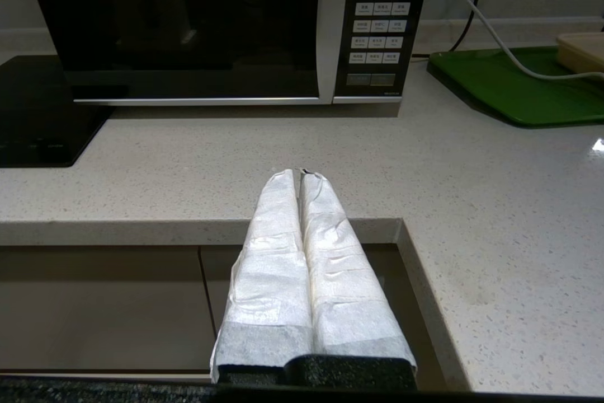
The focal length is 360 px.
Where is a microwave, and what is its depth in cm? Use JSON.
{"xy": [151, 52], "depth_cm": 49.1}
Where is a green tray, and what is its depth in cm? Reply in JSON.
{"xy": [534, 102], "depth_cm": 56.4}
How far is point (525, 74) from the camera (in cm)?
64.6
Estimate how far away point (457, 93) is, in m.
0.614
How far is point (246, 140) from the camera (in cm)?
50.7
